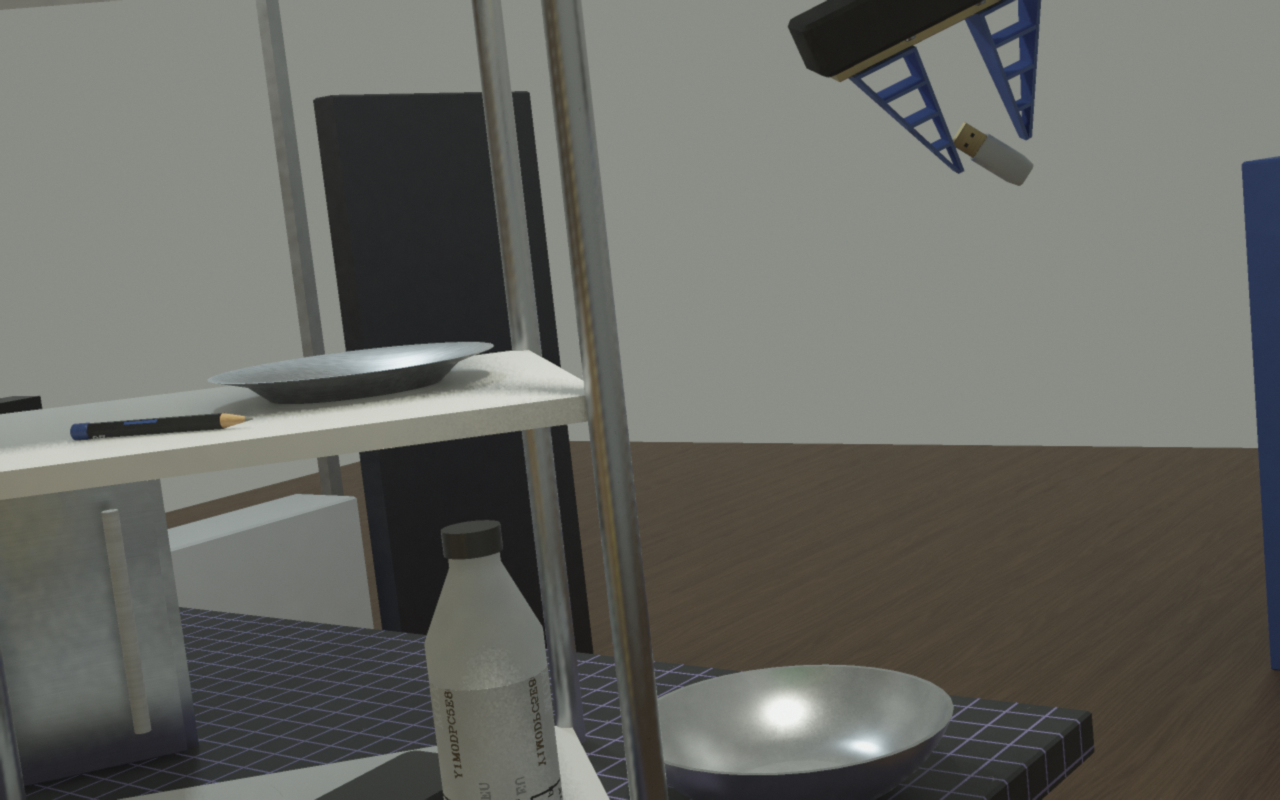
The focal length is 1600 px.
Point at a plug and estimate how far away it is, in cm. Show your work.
Pixel: (993, 154)
Endpoints: (957, 133), (1027, 176)
Size in pixels = sqrt((1027 - 957)^2 + (176 - 133)^2) = 82 px
True size ≈ 3.9 cm
Distance from the camera = focal length * true size / size in pixels = 1600 * 3.9 / 82 = 76.1 cm
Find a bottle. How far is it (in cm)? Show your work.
Pixel: (489, 678)
Endpoints: (428, 671), (545, 656)
Size in pixels = sqrt((545 - 428)^2 + (671 - 656)^2) = 118 px
True size ≈ 5.8 cm
Distance from the camera = focal length * true size / size in pixels = 1600 * 5.8 / 118 = 78.6 cm
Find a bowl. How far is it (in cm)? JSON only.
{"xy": [800, 733], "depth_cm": 99.7}
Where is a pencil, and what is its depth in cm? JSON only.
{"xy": [155, 426], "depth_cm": 77.5}
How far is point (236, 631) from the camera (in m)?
1.46
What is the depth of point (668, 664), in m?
1.22
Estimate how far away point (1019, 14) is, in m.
0.74
